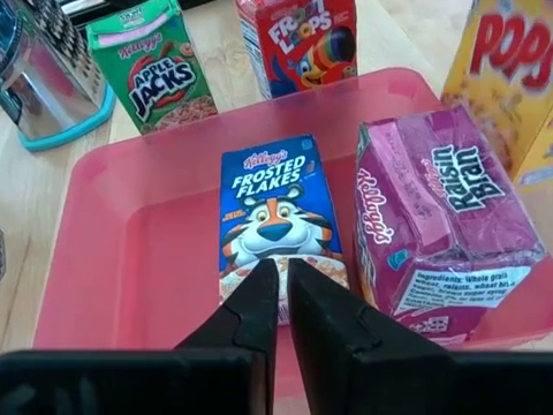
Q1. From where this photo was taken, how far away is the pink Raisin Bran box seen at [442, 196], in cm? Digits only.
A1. 13.5

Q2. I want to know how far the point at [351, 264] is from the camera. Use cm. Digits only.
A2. 24.6

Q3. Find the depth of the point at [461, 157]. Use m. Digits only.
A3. 0.145

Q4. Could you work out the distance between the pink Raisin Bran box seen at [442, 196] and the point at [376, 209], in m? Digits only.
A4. 0.023

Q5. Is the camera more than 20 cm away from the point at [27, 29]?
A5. Yes

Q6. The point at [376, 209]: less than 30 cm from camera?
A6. Yes

